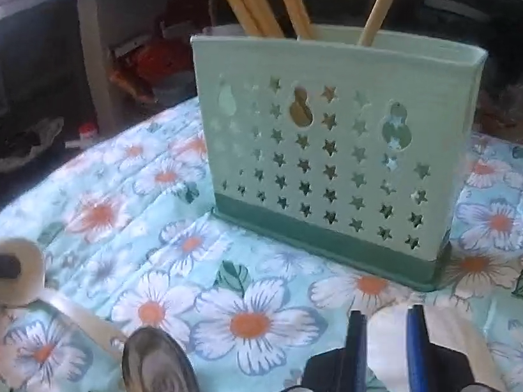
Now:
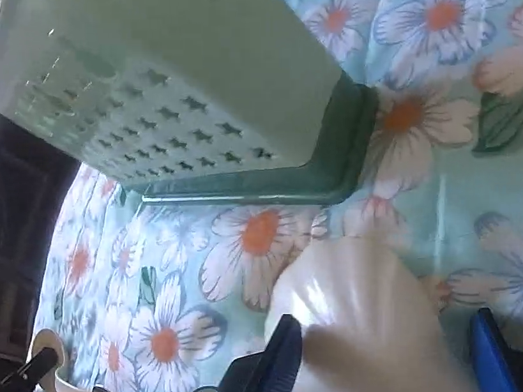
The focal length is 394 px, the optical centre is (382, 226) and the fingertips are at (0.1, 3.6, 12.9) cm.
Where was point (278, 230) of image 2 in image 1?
[387, 288]
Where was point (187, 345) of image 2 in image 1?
[280, 332]
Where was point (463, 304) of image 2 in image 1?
[498, 357]
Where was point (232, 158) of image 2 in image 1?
[383, 233]
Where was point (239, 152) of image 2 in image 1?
[393, 233]
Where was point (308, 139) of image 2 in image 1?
[436, 249]
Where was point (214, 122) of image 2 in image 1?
[411, 209]
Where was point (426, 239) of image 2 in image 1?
[482, 322]
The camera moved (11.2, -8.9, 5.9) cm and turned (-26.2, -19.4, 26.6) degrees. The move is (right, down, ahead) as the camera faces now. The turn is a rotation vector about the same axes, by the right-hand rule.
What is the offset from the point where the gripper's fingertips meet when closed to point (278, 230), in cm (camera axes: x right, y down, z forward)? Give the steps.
Match in image 1: (387, 288)
Lens distortion: small
Corrected for the turn = (387, 288) rotated by (26.2, 19.4, -26.6) degrees = (513, 62)
Disparity in x = 513 − 278 = 235 px
Pixels from centre = 513 − 382 = 131 px
Depth = (focal length × move right − pixels from centre × move ahead) / disparity = (394 × 11.2 − 131 × 5.9) / 235 = (4412.8 − 772.9) / 235 = 3639.9 / 235 = 15.5 cm
Right of the camera = (x − centre x) × depth / focal length = (278 − 382) × 15.5 / 394 = -4.1 cm
Down from the camera = (y − centre y) × depth / focal length = (230 − 226) × 15.5 / 394 = 0.2 cm
Offset = (right, down, depth) − fingertips = (-4.1, 0.2, 15.5) − (0.1, 3.6, 12.9) = (-4.2, -3.4, 2.6) cm
If I closed now, would that point be between the fingertips? no
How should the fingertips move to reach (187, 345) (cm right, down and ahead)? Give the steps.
Match in image 1: (280, 332)
Lens distortion: too large to triangulate
Depth by eye ≈ 15.5 cm
Right of the camera ≈ -8.7 cm
Down from the camera ≈ 5.3 cm
Offset = (right, down, depth) − fingertips = (-8.7, 5.3, 15.5) − (0.1, 3.6, 12.9) = (-8.8, 1.7, 2.6) cm
If I closed now, would that point be between the fingertips? no
